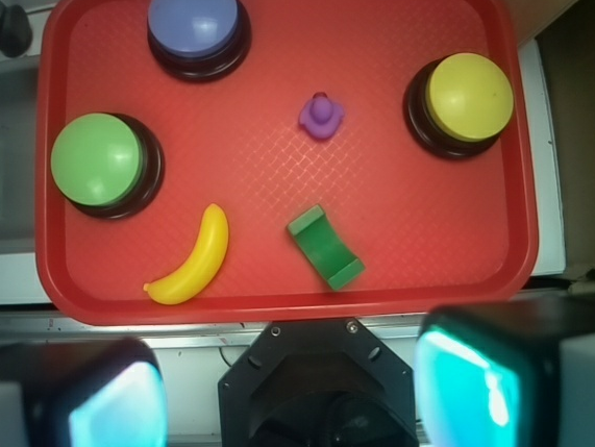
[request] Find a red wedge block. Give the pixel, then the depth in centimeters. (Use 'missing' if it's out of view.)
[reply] missing
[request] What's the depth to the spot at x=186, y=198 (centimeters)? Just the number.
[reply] 29
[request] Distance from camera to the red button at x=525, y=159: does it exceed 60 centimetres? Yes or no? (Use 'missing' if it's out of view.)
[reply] missing
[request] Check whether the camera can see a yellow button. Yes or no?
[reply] yes
